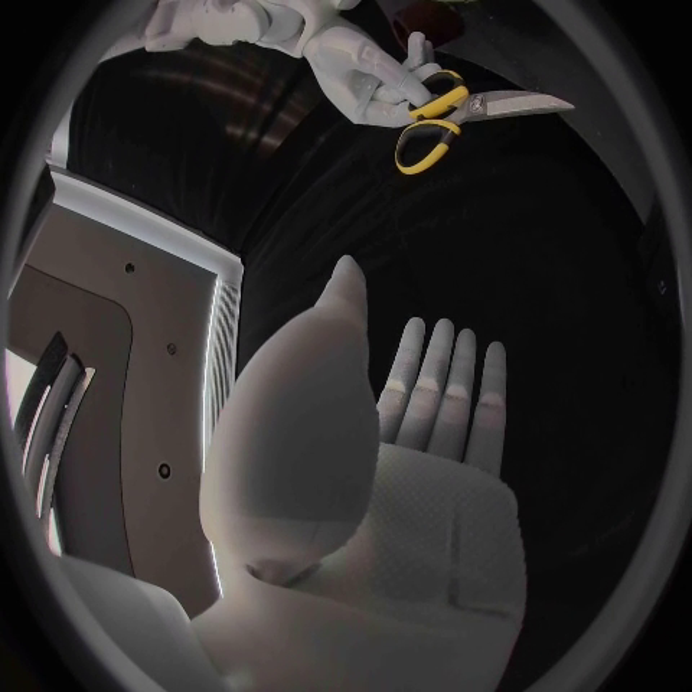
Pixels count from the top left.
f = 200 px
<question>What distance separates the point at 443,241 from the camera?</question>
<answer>Around 19.2 inches.</answer>
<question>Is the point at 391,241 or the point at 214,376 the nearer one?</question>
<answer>The point at 391,241 is nearer the lens.</answer>
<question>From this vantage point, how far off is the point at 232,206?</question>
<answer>Estimated at 40.6 inches.</answer>
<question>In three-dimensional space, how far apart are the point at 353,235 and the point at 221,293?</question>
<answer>Close to 41.5 inches.</answer>
